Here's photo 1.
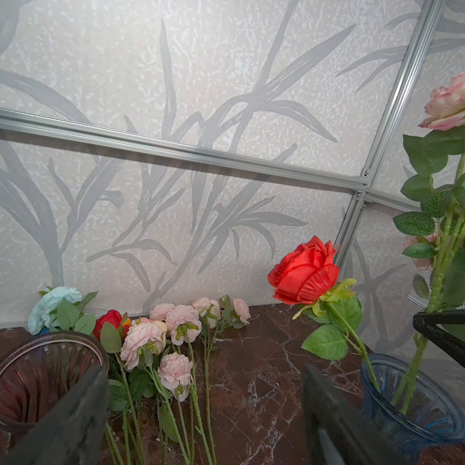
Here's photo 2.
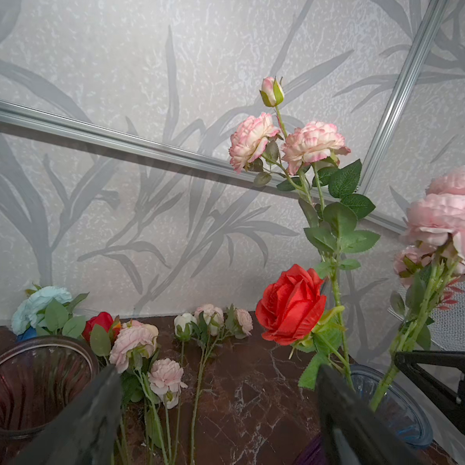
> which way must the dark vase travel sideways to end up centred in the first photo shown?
left
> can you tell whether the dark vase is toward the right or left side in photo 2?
left
